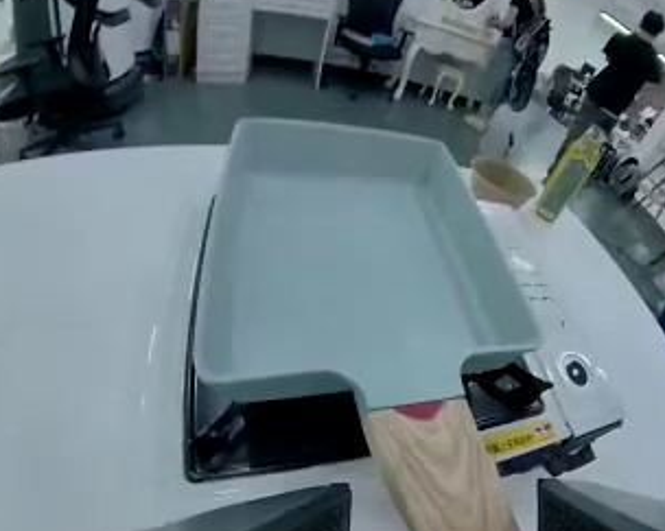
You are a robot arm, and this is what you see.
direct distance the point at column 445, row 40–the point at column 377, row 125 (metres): 1.11
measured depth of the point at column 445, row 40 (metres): 2.62
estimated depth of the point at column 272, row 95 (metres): 2.65
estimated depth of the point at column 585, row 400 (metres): 0.18
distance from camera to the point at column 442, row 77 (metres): 2.93
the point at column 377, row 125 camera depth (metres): 2.54
